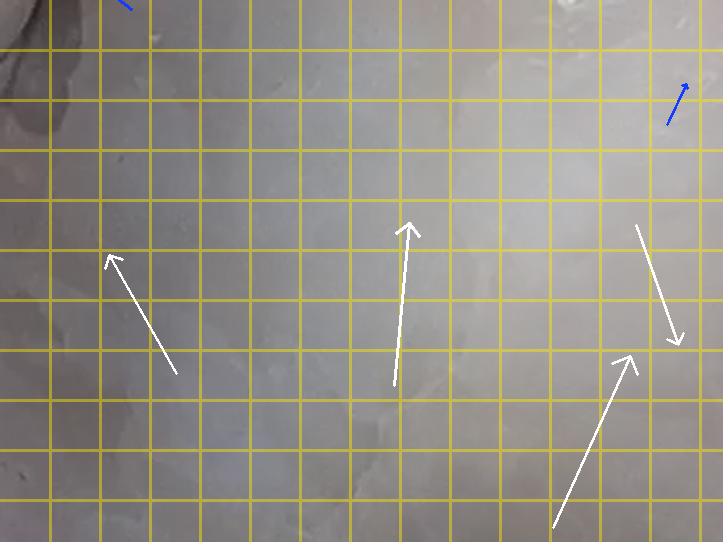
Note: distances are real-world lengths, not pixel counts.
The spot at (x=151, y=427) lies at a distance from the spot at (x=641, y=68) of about 11 cm.
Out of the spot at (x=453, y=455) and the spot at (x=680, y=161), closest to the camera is the spot at (x=680, y=161).
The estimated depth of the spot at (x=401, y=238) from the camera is 13 cm.
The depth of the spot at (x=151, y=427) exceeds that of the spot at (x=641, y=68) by 5 cm.
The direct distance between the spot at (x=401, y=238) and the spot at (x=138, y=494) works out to 8 cm.
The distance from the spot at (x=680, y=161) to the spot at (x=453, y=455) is 6 cm.
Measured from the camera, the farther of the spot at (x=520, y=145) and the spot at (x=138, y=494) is the spot at (x=138, y=494).
